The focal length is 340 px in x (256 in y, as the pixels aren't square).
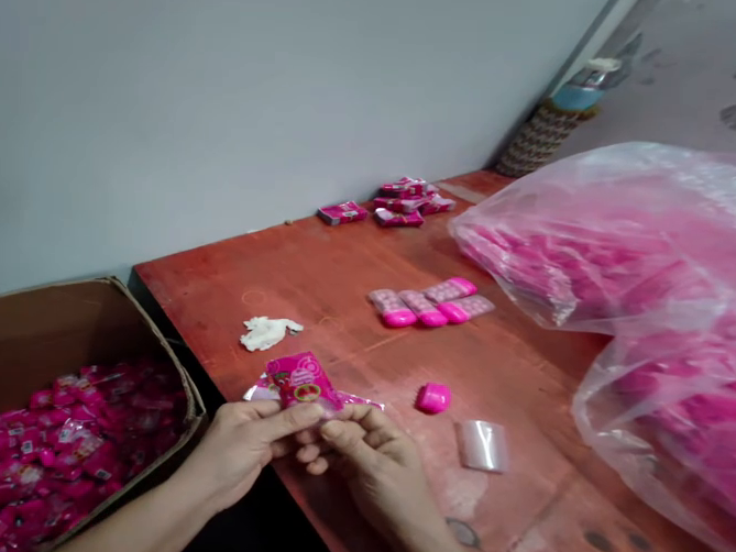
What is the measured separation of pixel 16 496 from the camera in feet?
1.22

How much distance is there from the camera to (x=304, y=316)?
0.43m

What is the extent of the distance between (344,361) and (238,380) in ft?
0.41

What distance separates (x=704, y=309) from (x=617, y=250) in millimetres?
138

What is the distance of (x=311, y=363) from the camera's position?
0.895 feet

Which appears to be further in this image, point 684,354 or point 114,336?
point 114,336

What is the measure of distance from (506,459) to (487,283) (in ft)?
0.99

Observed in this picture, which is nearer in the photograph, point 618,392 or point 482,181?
point 618,392

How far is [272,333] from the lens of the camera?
0.39m

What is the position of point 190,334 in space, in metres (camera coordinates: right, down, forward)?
(-0.210, 0.091, 0.367)

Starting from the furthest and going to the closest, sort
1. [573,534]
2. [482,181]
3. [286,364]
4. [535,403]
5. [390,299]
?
[482,181] > [390,299] > [535,403] > [573,534] > [286,364]

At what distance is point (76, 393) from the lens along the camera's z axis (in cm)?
46.5

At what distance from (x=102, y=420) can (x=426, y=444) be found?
536 mm

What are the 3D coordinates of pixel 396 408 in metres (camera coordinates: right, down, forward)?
(0.027, 0.182, 0.361)

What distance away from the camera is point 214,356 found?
0.35 metres

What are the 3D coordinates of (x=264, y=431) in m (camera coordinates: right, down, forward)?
(-0.072, 0.149, 0.223)

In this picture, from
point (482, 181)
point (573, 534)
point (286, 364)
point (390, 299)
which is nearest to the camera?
point (286, 364)

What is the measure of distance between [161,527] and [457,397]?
317 mm

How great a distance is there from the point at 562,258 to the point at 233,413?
0.49 m

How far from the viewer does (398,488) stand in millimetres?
231

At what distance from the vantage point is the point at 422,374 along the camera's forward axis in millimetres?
406

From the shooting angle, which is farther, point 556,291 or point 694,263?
point 556,291

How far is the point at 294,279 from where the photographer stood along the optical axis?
0.48m
